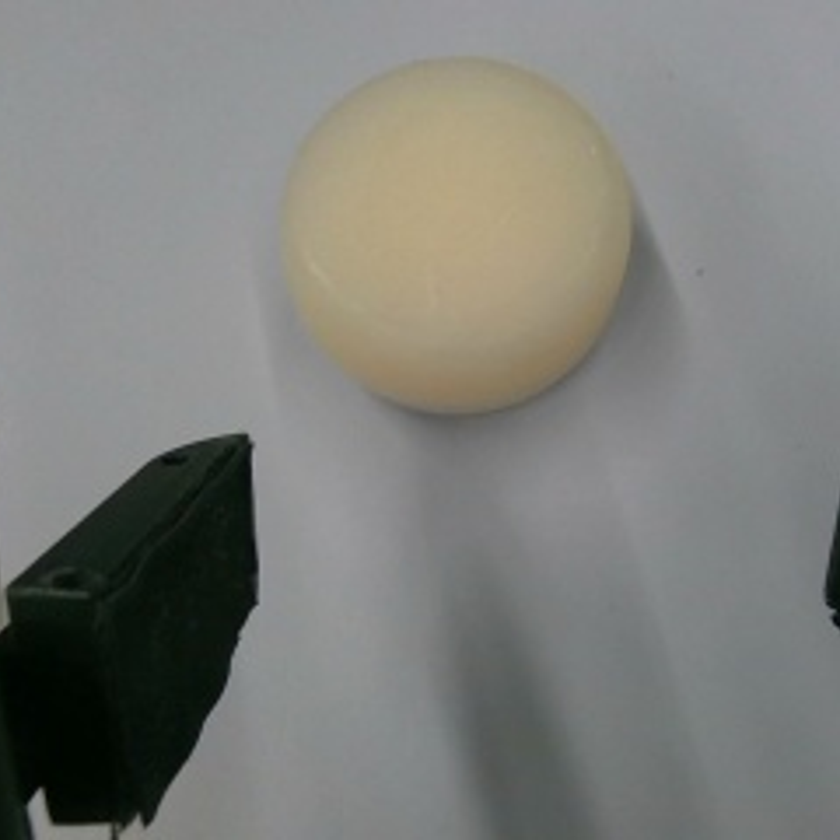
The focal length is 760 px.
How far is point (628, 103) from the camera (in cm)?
17.9
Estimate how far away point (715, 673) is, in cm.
14.1
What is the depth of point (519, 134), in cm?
13.4
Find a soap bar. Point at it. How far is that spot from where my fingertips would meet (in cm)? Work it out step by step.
Where the fingertips would meet: pixel (527, 464), depth ≈ 11.2 cm
Soap bar: pixel (460, 225), depth ≈ 12.8 cm
Ahead = object depth − fingertip depth = 12.8 − 11.2 = 1.6 cm
Right of the fingertips ≈ -1.0 cm
Down from the fingertips ≈ -3.9 cm
Straight-line distance = √(ahead² + right² + down²) = √(1.6² + (-1.0)² + (-3.9)²) = 4.3 cm
